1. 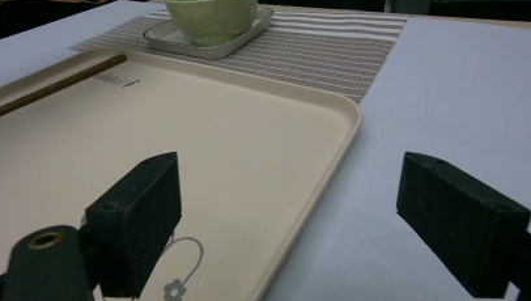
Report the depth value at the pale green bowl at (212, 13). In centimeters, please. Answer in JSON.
{"result_cm": 31.7}
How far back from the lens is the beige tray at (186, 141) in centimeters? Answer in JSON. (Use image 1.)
{"result_cm": 22.9}
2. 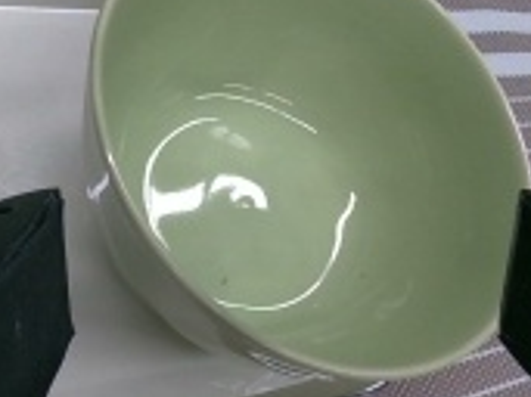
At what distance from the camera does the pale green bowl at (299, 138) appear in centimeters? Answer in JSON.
{"result_cm": 22.7}
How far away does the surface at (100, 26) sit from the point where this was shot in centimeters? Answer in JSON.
{"result_cm": 14.0}
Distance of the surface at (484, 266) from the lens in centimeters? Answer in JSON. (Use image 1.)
{"result_cm": 6.9}
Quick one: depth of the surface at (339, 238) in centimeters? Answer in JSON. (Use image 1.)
{"result_cm": 15.6}
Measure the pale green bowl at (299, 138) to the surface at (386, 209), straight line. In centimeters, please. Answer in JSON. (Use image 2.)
{"result_cm": 3.8}
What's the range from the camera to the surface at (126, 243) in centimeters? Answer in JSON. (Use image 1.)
{"result_cm": 6.4}
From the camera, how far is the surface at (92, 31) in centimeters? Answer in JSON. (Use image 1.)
{"result_cm": 49.0}
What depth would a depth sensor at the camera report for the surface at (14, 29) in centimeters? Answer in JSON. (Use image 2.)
{"result_cm": 20.8}
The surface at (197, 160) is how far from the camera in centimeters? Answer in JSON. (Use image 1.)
{"result_cm": 21.2}
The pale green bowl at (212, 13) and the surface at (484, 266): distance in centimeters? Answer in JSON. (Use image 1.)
{"result_cm": 32.8}
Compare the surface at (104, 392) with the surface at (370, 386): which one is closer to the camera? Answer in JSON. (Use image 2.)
{"result": "surface at (104, 392)"}
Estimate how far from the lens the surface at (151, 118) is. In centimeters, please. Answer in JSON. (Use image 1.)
{"result_cm": 26.0}
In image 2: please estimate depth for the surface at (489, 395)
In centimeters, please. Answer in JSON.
{"result_cm": 23.4}
